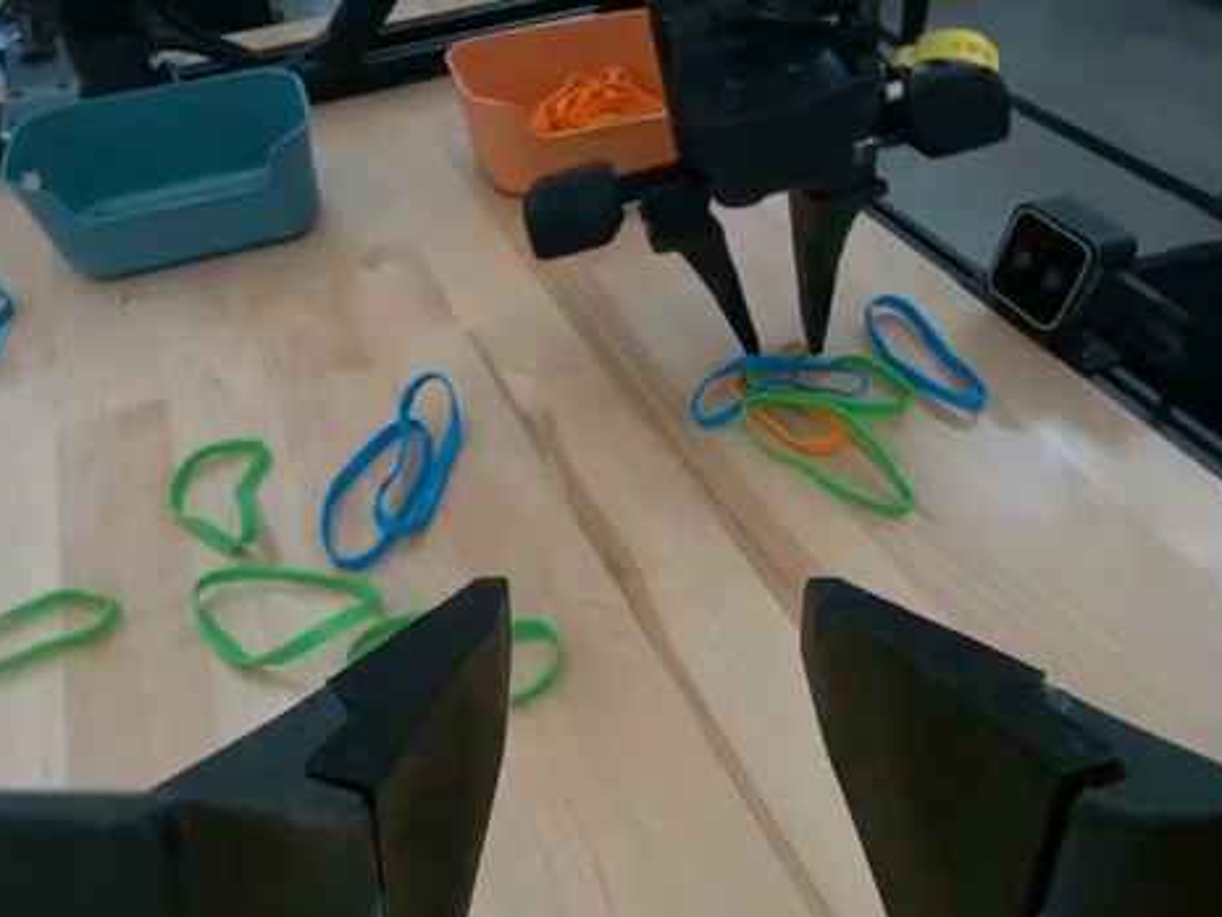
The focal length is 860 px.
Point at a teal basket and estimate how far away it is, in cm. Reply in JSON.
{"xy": [161, 174], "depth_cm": 50.5}
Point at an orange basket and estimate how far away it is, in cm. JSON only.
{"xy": [511, 67], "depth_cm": 52.1}
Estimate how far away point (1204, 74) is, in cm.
242.9
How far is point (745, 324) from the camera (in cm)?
37.3
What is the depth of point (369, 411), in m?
0.375
